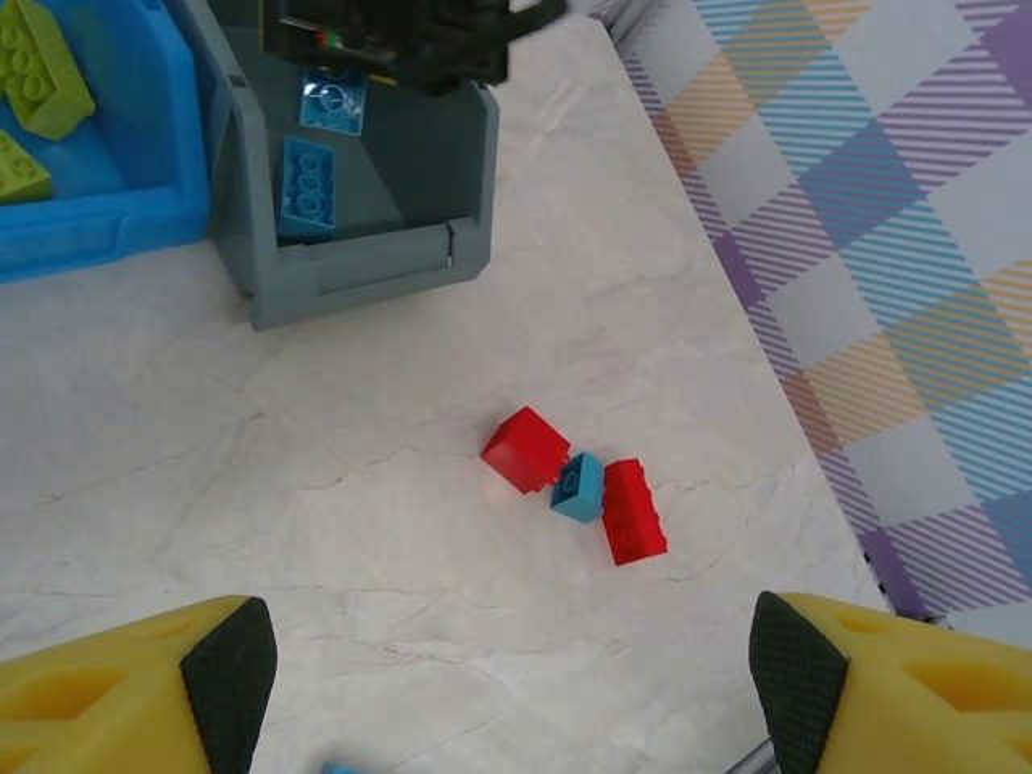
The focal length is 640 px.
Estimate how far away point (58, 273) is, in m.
0.312
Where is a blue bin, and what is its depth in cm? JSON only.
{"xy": [131, 173], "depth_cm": 33.6}
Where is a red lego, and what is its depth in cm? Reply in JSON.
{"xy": [524, 450], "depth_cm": 37.9}
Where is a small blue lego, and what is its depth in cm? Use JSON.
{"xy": [578, 491], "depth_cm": 38.9}
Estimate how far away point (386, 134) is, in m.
0.427
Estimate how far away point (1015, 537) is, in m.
0.538
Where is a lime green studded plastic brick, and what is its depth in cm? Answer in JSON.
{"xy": [44, 84], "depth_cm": 31.6}
